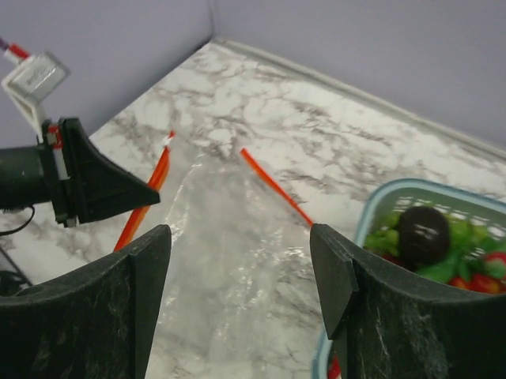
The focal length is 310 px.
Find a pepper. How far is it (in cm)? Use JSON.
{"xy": [441, 272], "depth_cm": 32.9}
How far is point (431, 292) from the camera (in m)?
0.066
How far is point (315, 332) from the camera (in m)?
0.466
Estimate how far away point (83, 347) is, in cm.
6.9
